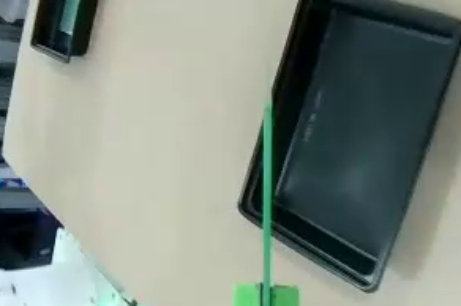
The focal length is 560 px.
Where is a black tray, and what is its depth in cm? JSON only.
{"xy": [368, 63], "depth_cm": 40.5}
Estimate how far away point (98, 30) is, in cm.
68.6
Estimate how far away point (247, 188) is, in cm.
44.6
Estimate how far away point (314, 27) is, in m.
0.42
